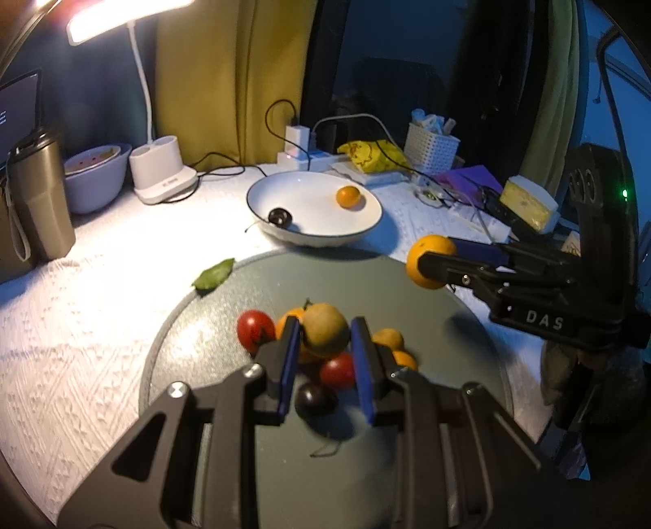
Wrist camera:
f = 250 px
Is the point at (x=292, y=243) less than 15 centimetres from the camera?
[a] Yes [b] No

b

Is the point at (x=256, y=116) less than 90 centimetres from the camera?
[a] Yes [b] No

a

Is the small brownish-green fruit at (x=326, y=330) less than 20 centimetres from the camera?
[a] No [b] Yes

b

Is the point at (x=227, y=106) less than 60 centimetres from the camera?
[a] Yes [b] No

a

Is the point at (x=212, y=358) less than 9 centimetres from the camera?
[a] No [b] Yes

a

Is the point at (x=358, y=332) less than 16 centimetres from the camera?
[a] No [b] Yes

b

